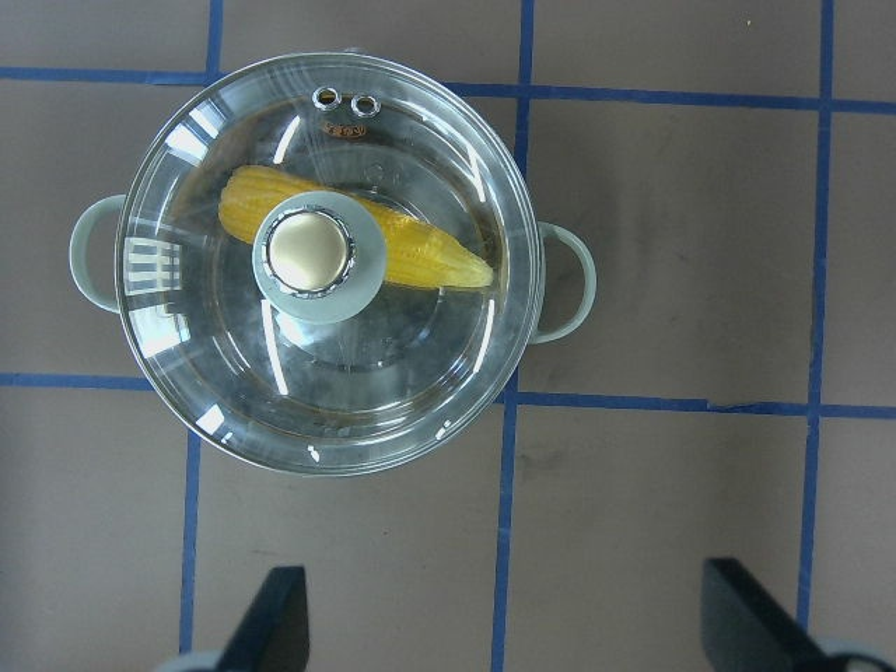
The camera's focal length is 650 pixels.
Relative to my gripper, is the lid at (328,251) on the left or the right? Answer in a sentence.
Measured against the claw, the lid at (328,251) lies left.
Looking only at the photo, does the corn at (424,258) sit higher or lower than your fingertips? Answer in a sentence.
In the photo, the corn at (424,258) appears higher than the fingertips.
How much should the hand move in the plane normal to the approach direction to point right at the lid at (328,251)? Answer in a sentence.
The in-plane displacement from the gripper axis to the lid at (328,251) amounts to 71 millimetres to the left and 85 millimetres up.
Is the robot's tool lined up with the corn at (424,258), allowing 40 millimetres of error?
No.
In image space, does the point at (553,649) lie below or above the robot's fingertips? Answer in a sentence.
The point at (553,649) appears below the robot's fingertips in the picture.
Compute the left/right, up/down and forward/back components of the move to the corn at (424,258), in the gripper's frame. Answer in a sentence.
Measured from the fingertips in the end effector's frame, the corn at (424,258) lies 30 millimetres to the left, 84 millimetres up and 264 millimetres forward.
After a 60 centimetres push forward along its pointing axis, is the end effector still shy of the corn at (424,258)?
No.
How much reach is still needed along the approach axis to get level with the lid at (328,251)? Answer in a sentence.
Counting only the direction the gripper points, the lid at (328,251) is ahead of the jaw tips by 156 millimetres.
